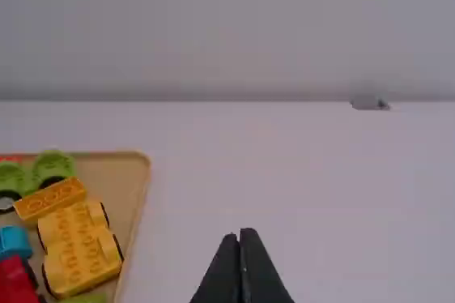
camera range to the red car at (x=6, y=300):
23.3 cm
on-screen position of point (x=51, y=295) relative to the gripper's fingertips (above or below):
Below
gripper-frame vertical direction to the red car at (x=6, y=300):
Down
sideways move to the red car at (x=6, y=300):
Left 17.3 cm
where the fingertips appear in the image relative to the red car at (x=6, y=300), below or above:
Above
